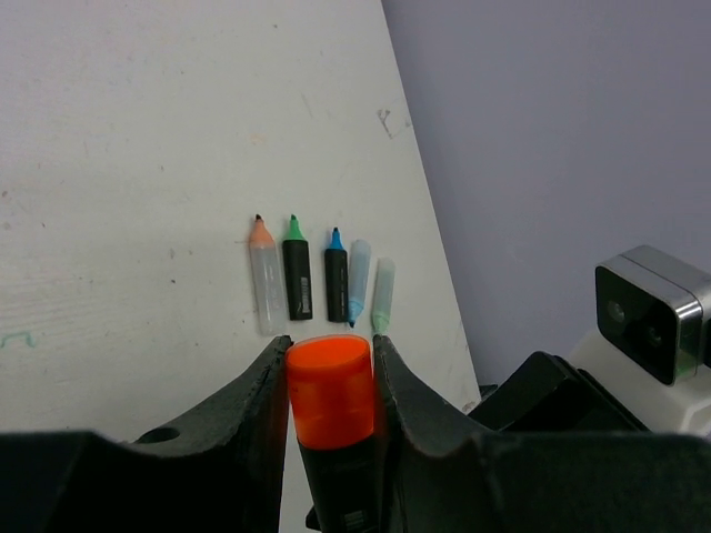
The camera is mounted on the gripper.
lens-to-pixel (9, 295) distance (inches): 9.0
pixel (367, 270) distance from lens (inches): 18.9
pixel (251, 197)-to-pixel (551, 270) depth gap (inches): 10.1
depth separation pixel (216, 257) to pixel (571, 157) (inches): 10.7
